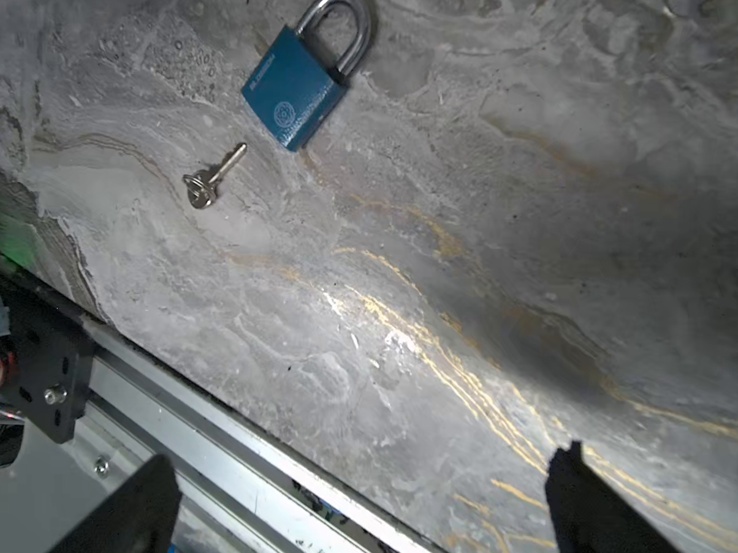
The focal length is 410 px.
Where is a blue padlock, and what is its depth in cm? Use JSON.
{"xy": [292, 90], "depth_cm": 17.2}
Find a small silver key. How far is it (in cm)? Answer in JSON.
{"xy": [201, 182], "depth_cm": 21.3}
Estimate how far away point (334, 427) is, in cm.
19.1
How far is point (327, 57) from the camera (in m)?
0.180
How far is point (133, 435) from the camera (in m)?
0.246
